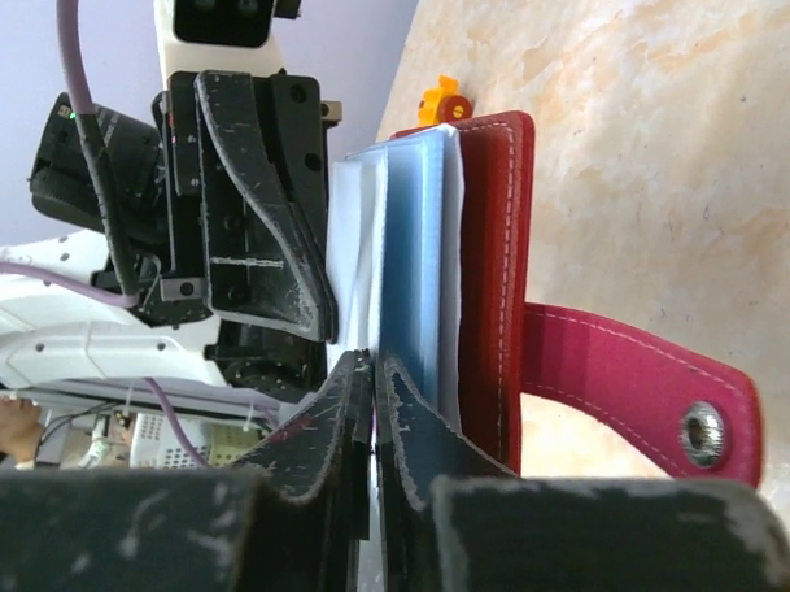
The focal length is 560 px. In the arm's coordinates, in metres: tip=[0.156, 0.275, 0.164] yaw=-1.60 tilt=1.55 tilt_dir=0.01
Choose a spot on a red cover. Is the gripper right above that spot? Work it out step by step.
Red cover: pixel (553, 352)
Going straight down, the gripper lands at: (759, 448)
Gap right in the picture ≈ 0.026 m (as if seen from straight overhead; perspective puts the point's pixel left of the landing spot)
Gap up in the picture ≈ -0.002 m
Picture right, in the arm's axes = (cos(yaw), sin(yaw)) = (cos(-1.60), sin(-1.60)) = (-0.029, -1.000)
Picture up, in the arm's axes = (-sin(yaw), cos(yaw)) = (1.000, -0.029)
Move = gap right × picture right + gap up × picture up = 0.026 × (-0.029, -1.000) + (-0.002) × (1.000, -0.029) = (-0.003, -0.026) m
Goal = tip + move = (0.156, 0.275) + (-0.003, -0.026) = (0.153, 0.249) m
Distance to move = √((-0.003)² + (-0.026)²) = 0.026 m
Lined up (within 0.02 m)? 0.026 ≥ 0.02, so no
